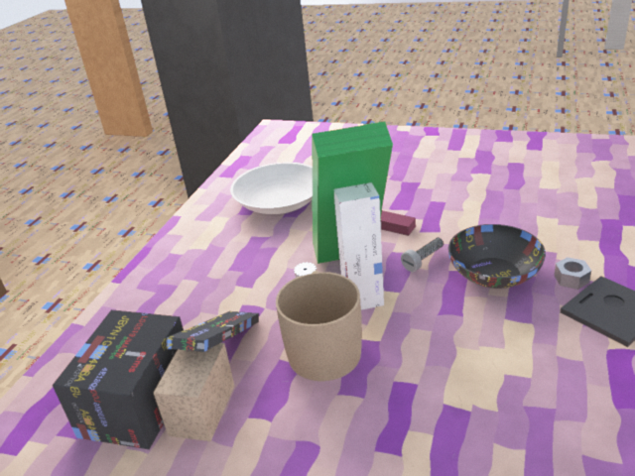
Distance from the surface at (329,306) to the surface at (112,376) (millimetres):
265
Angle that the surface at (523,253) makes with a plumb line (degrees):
43
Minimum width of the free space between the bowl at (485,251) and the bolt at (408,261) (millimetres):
27
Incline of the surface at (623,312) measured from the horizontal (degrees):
2
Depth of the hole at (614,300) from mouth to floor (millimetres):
3
